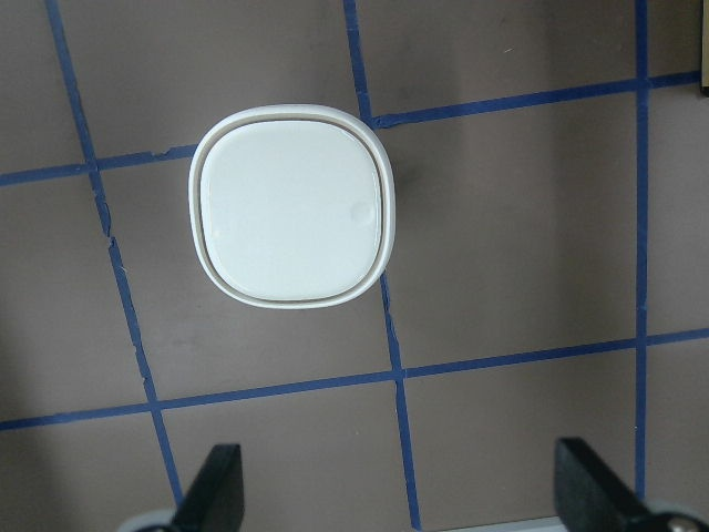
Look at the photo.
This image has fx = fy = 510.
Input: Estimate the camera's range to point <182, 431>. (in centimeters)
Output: 51.9 cm
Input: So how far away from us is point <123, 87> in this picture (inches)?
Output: 17.0 in
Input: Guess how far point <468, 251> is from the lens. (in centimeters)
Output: 47.2 cm
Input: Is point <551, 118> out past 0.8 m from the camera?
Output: No
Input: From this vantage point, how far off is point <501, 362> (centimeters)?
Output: 50.2 cm
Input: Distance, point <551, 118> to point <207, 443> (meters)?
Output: 0.454 m
